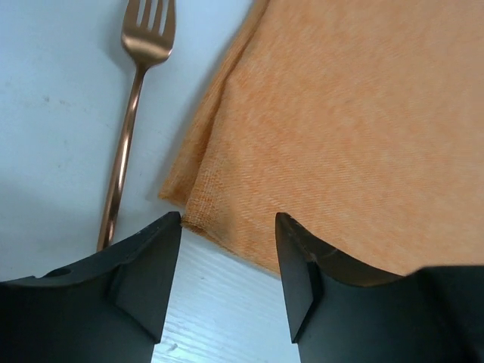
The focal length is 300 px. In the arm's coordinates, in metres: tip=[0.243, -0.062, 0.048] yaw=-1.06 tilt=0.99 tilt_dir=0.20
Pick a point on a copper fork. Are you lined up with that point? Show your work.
Copper fork: at (128, 128)
Going straight down, the gripper lands at: (216, 215)
Error right in the image ≈ -0.046 m
Error up in the image ≈ 0.049 m
Image right, in the arm's axes = (cos(yaw), sin(yaw)) = (cos(-1.06), sin(-1.06)) = (0.489, -0.872)
Image up, in the arm's axes = (-sin(yaw), cos(yaw)) = (0.872, 0.489)
Move = error right × image right + error up × image up = -0.046 × (0.489, -0.872) + 0.049 × (0.872, 0.489) = (0.020, 0.064) m
New position = tip + move = (0.243, -0.062) + (0.020, 0.064) = (0.263, 0.002) m
Length of the move = √(0.020² + 0.064²) = 0.067 m
Lined up (within 0.02 m)? 0.067 ≥ 0.02, so no
